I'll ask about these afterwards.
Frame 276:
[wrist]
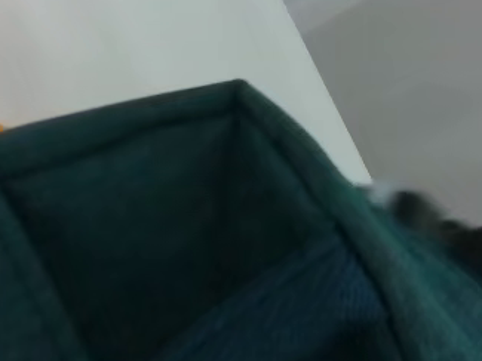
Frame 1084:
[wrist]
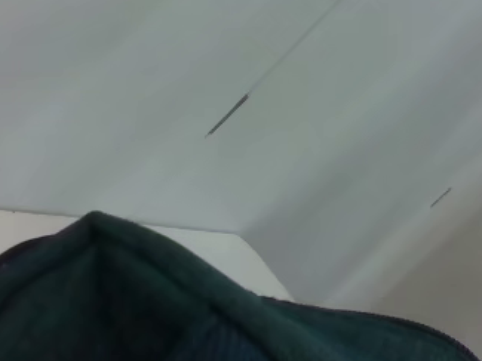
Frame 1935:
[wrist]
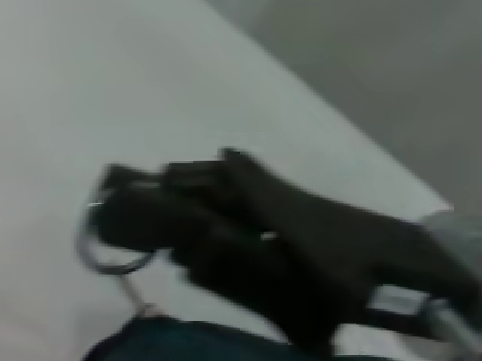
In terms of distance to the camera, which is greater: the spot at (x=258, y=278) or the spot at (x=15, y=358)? The spot at (x=15, y=358)
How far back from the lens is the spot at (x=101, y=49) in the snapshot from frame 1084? ~20.8 in
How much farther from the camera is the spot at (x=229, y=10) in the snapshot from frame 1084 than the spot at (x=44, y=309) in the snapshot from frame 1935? 5.1 in
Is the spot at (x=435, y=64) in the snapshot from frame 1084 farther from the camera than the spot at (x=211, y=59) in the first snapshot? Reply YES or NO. YES
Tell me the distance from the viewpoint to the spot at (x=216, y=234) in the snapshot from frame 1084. ~35.5 in
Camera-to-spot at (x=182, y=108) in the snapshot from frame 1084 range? ~25.6 in
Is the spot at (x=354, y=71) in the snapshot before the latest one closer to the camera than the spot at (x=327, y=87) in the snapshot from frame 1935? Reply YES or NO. YES
